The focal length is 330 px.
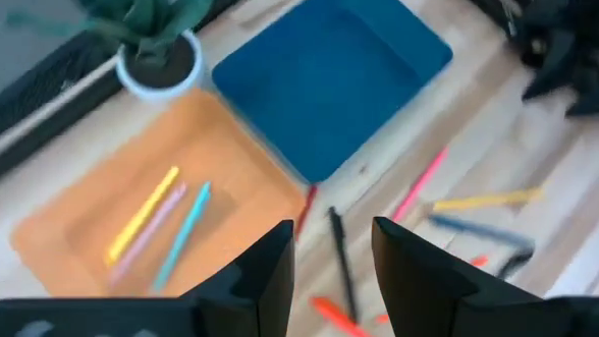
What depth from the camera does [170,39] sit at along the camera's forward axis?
29.3 centimetres

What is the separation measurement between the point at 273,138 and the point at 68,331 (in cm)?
40.6

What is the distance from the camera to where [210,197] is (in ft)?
1.360

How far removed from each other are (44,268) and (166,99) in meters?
0.240

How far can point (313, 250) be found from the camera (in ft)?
1.343

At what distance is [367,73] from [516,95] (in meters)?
0.227

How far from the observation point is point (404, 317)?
0.079 m

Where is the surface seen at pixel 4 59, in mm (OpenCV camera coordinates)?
(-639, -236, 717)

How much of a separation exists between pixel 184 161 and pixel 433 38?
358 mm

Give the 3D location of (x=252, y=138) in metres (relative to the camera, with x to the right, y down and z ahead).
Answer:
(-0.062, -0.038, 0.433)

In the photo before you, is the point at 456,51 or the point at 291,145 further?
the point at 456,51

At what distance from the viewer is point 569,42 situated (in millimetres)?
322

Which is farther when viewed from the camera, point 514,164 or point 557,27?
point 514,164

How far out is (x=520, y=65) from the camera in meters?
0.496

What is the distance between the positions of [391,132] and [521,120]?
7.73 inches

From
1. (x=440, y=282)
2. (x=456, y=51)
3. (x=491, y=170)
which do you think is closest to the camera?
(x=440, y=282)

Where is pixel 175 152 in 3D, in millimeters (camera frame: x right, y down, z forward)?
(-157, -21, 420)

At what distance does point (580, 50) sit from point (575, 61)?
0.011 m

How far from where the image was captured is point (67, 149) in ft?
1.348

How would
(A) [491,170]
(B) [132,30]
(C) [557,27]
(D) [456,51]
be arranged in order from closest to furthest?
(B) [132,30] < (C) [557,27] < (A) [491,170] < (D) [456,51]

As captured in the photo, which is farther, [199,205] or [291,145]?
[291,145]

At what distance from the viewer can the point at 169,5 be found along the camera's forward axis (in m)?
0.305

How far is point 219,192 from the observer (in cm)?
41.6
